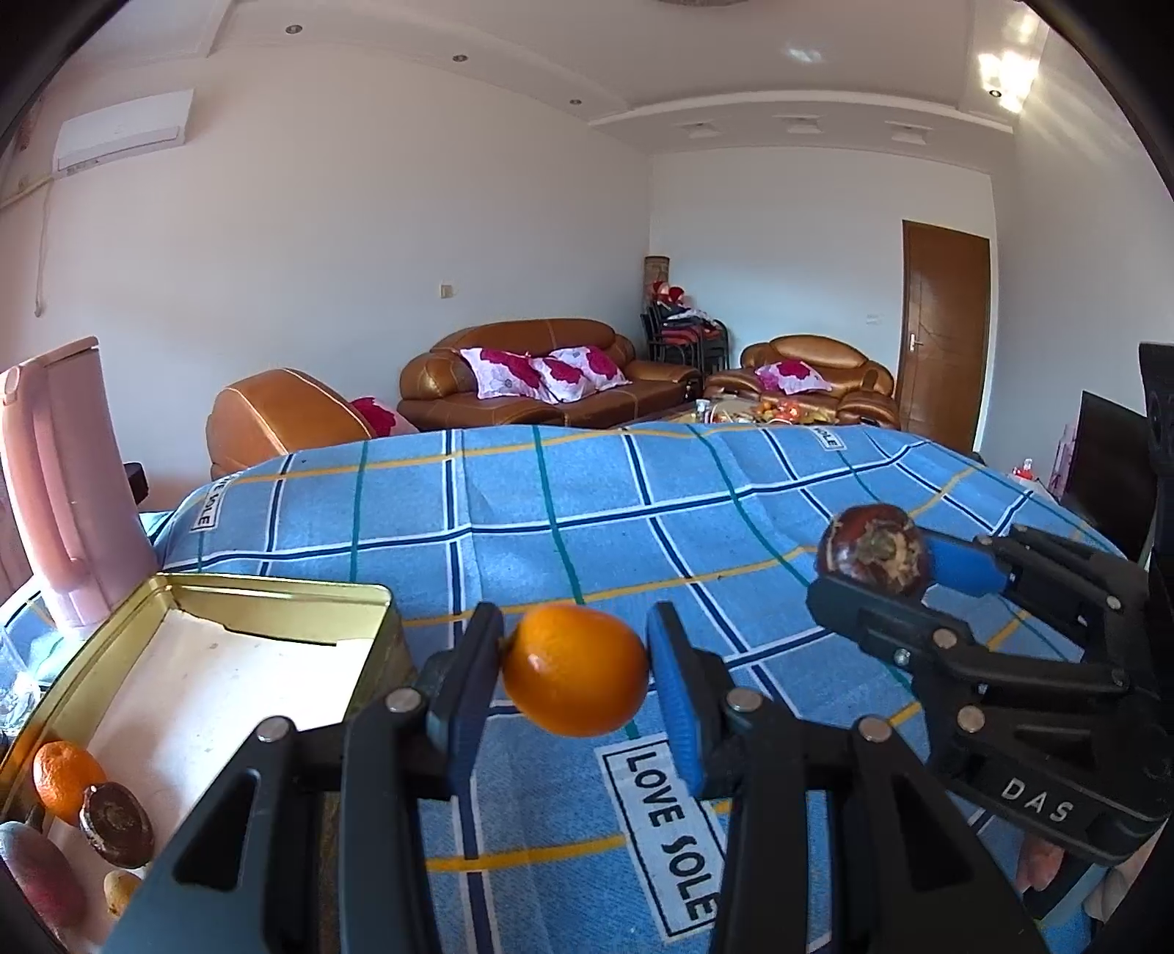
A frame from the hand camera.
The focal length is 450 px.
Prompt: Find the true width of the orange near (577, 664). (Unit: cm) Answer in JSON.
Response: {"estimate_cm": 3.6}

Prompt: In three-dimensional space, how far apart are the orange near (577, 664) and the gold metal tray near (303, 610)? (Unit: cm) Answer in JSON.
Response: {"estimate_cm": 18.8}

